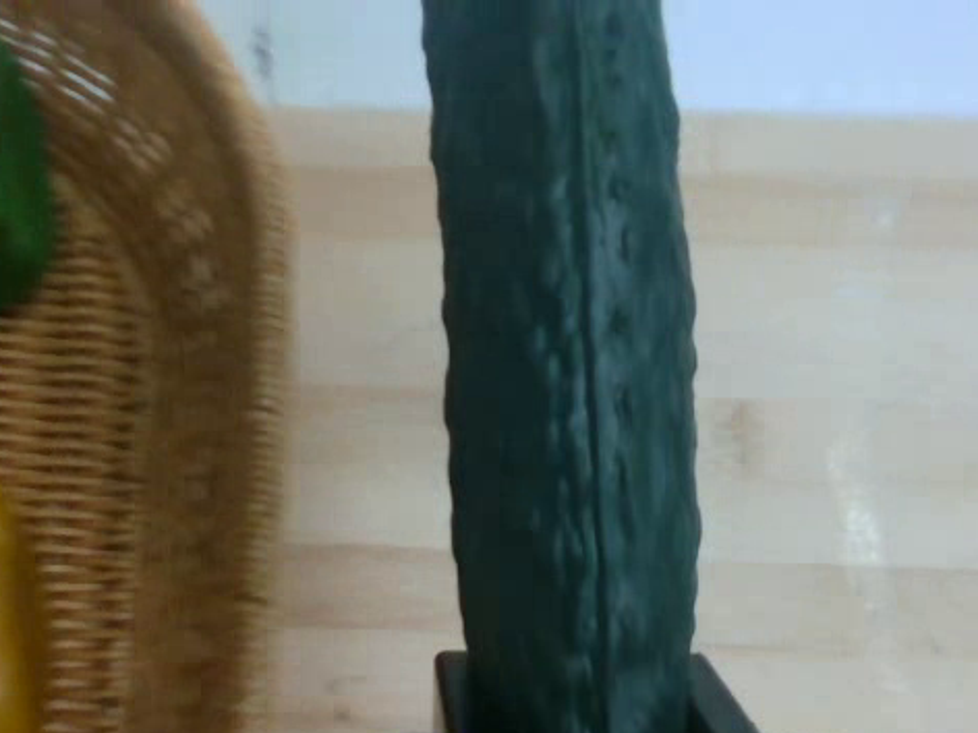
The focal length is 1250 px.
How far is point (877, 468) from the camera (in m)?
0.354
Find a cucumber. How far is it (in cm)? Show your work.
Location: (577, 526)
Edge pixels: (450, 460), (692, 446)
Size in the image = sqrt((692 - 450)**2 + (460 - 446)**2) = 242 px
Actual size ~ 2.8 cm
Depth = focal length * actual size / size in the image = 1250 * 2.8 / 242 = 14.5 cm
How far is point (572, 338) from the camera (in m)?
0.138
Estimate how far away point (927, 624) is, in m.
0.343
